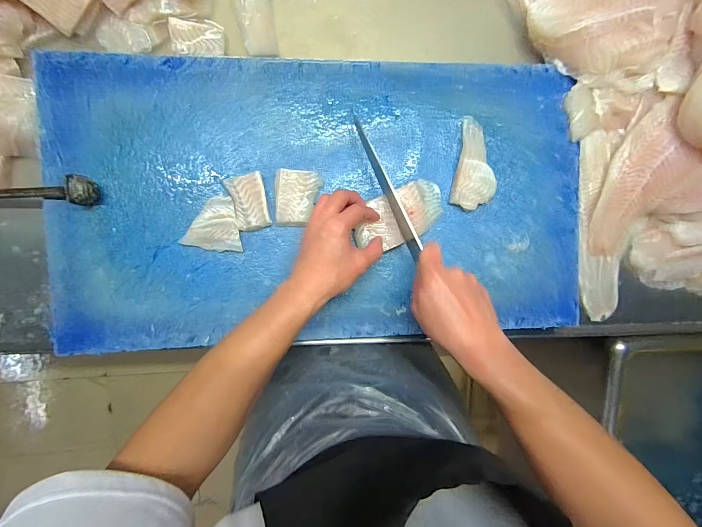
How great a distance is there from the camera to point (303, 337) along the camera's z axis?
454 mm

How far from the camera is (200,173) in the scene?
17.17 inches

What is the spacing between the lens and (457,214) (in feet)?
1.554

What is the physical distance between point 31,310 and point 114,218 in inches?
7.37

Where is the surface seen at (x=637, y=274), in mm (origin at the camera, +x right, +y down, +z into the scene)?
(467, 18, 544)

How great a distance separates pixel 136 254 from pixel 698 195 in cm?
78.9

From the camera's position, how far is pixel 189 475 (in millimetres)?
295

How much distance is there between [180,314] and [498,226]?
460mm

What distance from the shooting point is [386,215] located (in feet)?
1.468

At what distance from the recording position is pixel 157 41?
425 millimetres

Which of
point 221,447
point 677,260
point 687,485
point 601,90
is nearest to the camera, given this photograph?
point 221,447

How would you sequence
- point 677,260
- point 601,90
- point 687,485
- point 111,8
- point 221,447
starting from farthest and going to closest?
point 687,485, point 677,260, point 601,90, point 111,8, point 221,447

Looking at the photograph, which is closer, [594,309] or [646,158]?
[646,158]

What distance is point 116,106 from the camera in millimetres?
419

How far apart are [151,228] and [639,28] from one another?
0.678 meters

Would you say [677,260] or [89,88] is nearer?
[89,88]

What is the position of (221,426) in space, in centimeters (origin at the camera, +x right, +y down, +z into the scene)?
(-12.1, 15.3, 31.2)

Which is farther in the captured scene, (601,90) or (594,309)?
(594,309)

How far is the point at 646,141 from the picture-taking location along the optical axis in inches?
18.20

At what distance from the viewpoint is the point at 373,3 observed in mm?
454

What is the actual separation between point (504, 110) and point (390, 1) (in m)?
0.218

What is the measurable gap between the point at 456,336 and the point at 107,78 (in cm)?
52.2

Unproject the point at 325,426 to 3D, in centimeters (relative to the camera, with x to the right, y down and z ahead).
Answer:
(-2.6, 17.0, 34.9)
